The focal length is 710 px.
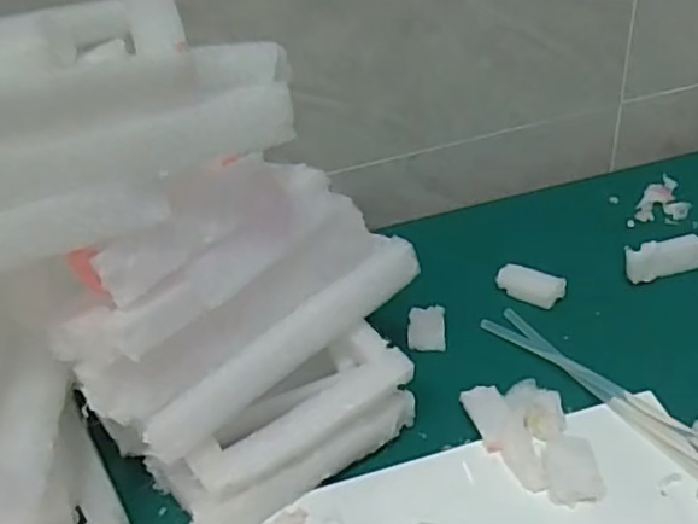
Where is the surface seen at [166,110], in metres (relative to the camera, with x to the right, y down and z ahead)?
(-0.088, -0.074, 0.352)

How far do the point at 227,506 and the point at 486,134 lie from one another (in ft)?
1.482

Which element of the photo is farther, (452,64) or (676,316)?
(452,64)

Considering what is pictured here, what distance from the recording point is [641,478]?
43.9 cm

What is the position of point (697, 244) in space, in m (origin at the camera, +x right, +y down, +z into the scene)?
(0.296, -0.015, 0.585)

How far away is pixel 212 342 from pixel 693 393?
0.341m

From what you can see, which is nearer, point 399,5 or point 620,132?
point 399,5

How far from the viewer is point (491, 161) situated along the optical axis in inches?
29.08

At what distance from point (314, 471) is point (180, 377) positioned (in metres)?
0.117

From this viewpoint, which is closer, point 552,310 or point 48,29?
point 48,29

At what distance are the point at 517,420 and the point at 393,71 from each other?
33.6cm

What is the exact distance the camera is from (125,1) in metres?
0.335

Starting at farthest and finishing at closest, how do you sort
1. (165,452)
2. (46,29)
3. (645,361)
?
1. (645,361)
2. (165,452)
3. (46,29)

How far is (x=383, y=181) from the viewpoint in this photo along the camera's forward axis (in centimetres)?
70.0

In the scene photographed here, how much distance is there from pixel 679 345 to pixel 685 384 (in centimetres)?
3.9

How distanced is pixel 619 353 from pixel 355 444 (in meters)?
0.219

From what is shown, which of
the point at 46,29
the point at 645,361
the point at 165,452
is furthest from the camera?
the point at 645,361

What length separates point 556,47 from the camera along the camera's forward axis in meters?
0.691

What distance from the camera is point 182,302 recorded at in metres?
0.389

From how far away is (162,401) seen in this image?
408 mm

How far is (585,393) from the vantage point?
50.7cm

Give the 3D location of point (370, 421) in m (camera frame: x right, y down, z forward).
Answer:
(0.015, 0.108, 0.479)

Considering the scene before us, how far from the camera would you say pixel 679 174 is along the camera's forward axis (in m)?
0.696
